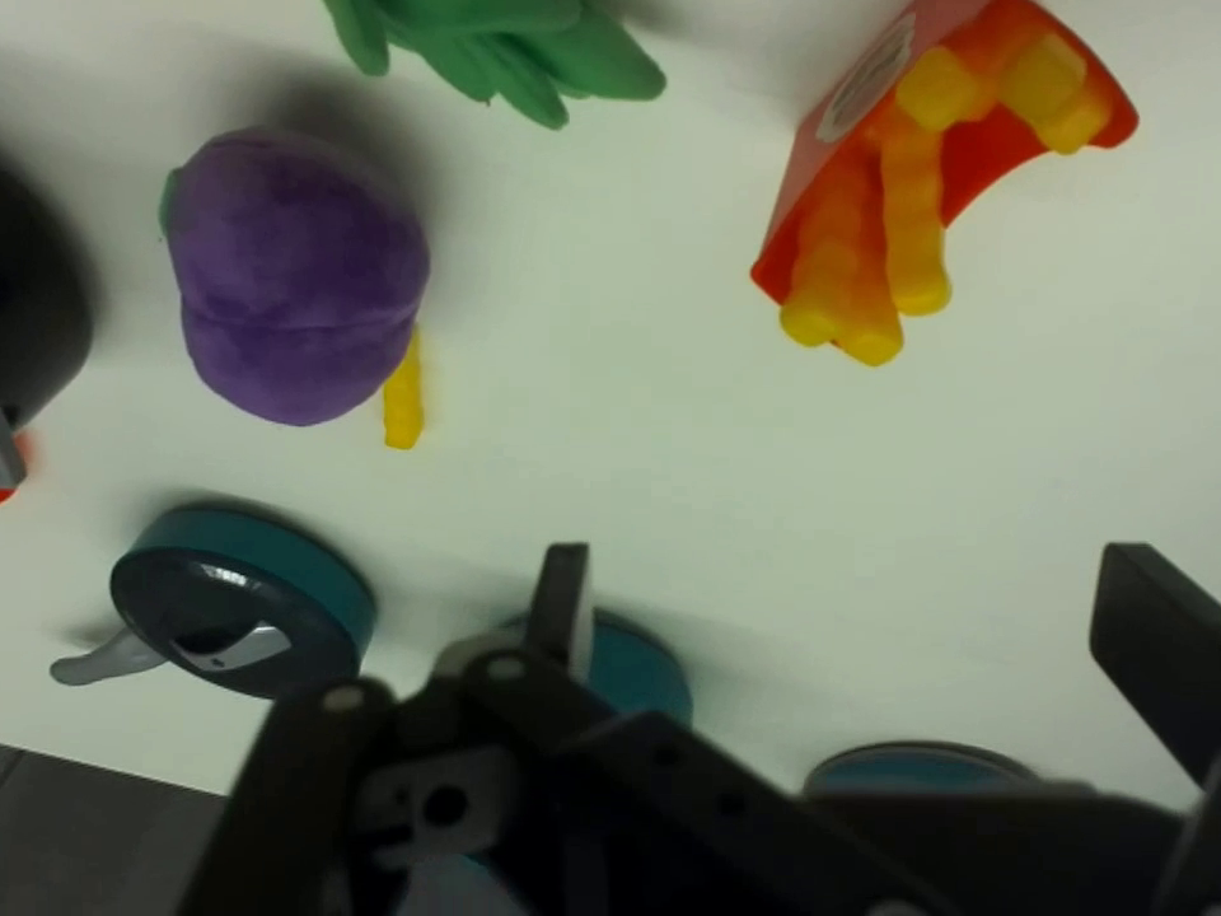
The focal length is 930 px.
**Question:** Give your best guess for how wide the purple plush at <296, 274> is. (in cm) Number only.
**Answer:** 6

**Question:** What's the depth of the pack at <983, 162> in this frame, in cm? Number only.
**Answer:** 19

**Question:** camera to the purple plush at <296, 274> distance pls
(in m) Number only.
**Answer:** 0.24

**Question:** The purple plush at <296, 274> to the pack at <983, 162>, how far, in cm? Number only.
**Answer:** 16

